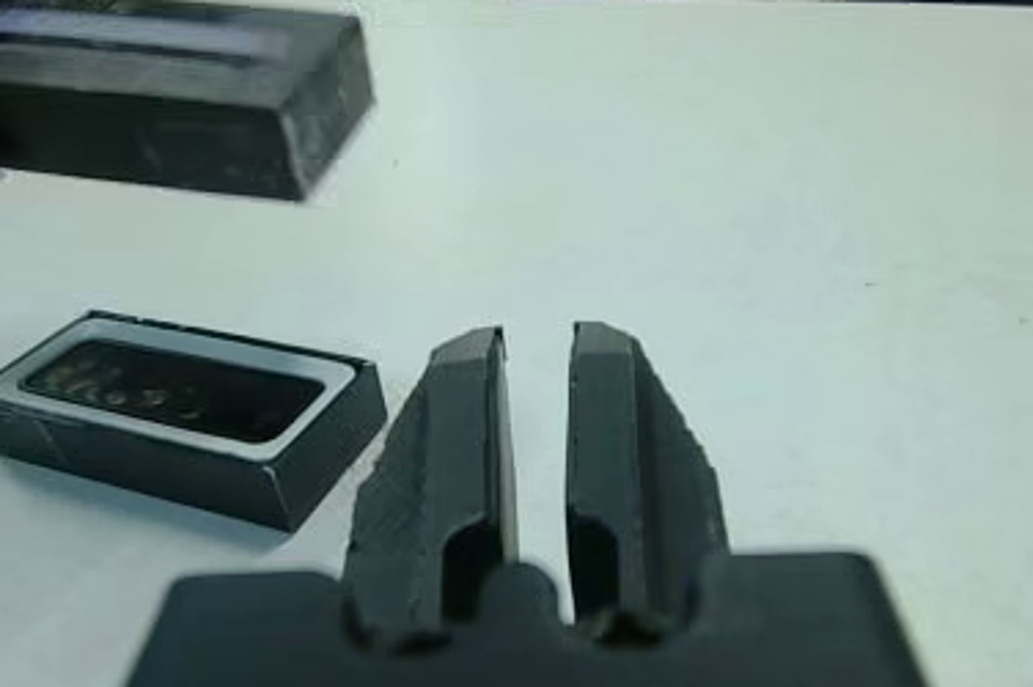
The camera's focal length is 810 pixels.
How long is it, the box near x=223, y=424? No need to be exact. Tell me briefly.
Roughly 11 centimeters.
So how far away from us is the box near x=223, y=424 in this picture? No need to be exact. Tell me briefly.
21 centimeters from the camera.
